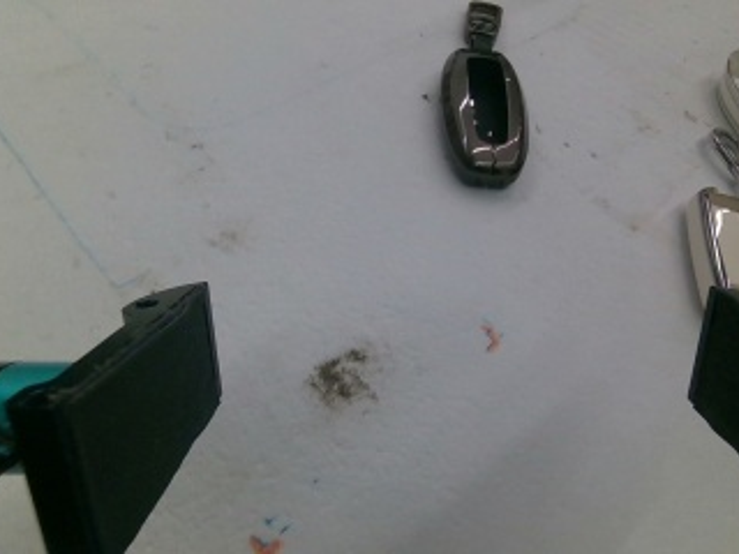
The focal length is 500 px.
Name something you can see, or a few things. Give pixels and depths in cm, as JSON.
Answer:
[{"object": "dark key fob", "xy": [483, 107], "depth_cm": 22.7}]

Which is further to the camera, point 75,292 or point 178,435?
point 75,292

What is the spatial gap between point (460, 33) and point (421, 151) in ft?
0.35

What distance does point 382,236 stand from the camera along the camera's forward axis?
0.20 metres

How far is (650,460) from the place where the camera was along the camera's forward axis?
15.9cm

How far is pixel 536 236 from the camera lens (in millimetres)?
208

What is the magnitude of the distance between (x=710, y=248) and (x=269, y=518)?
0.19 metres

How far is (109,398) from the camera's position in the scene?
6.5 cm

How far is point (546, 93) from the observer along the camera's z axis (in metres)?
0.26

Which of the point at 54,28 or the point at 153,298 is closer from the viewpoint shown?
the point at 153,298

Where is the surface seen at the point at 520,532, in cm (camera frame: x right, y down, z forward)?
(4.5, 7.6, 14.6)

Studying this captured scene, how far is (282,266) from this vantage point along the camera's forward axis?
7.62 inches

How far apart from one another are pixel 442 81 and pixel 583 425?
0.566 ft

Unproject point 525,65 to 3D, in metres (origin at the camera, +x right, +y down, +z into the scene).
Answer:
(0.088, -0.119, 0.277)

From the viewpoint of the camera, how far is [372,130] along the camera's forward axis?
23.9 centimetres

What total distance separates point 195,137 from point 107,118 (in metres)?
0.04

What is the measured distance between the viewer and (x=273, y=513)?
0.482ft

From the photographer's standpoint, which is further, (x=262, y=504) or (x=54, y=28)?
(x=54, y=28)
